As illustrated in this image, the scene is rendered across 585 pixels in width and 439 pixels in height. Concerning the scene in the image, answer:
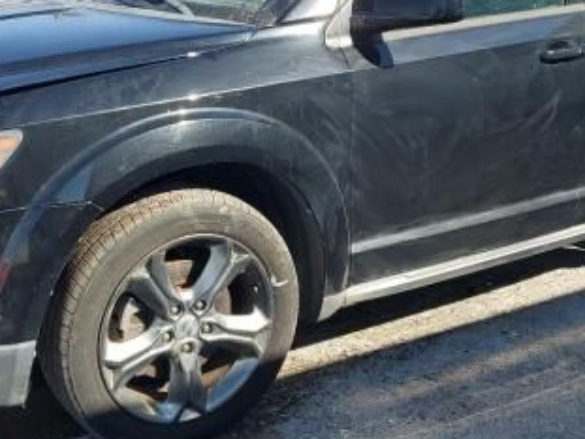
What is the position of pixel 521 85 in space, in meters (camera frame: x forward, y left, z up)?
(3.48, -0.80, 0.47)

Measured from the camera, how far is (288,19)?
301 centimetres

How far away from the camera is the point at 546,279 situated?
14.6 ft

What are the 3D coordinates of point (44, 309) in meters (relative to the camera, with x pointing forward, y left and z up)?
(2.59, 0.65, -0.24)

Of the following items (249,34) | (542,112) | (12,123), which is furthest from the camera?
(542,112)

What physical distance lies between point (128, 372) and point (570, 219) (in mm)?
1915

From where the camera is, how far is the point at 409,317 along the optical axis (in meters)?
3.99

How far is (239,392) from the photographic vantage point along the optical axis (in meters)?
3.02

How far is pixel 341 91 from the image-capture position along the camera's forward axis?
3.03 meters

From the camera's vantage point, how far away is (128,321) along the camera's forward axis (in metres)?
2.84

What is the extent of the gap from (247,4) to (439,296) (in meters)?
1.66

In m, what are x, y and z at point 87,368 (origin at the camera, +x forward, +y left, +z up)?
(2.70, 0.56, -0.41)

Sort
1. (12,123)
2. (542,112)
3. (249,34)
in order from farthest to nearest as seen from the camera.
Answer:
(542,112)
(249,34)
(12,123)

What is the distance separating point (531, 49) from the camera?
11.5 ft

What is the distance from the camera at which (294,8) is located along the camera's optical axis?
9.95 ft

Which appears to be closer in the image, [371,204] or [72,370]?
[72,370]

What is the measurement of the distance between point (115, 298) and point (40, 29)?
893mm

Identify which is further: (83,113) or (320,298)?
(320,298)

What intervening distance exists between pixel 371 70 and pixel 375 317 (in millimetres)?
1238

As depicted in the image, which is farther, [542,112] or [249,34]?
[542,112]

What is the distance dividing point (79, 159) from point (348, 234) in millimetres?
960

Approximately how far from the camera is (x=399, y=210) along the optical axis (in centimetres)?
327

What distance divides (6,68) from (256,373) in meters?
1.17
